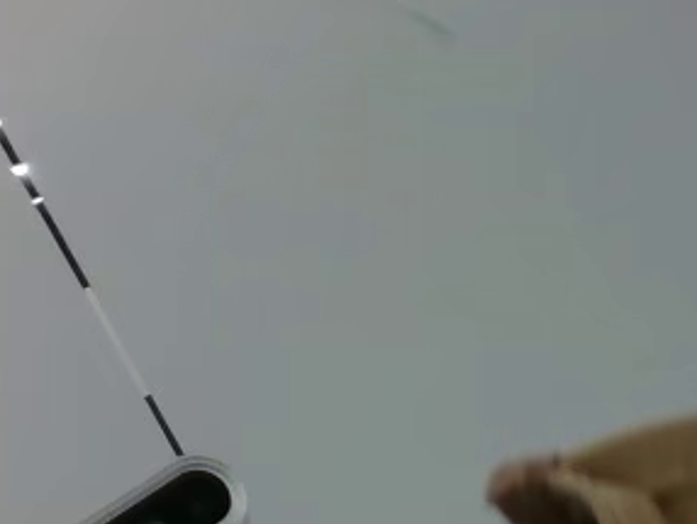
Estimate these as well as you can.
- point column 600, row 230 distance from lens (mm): 840
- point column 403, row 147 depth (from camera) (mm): 826
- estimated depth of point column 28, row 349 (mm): 778
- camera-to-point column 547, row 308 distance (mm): 830
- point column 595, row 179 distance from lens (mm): 843
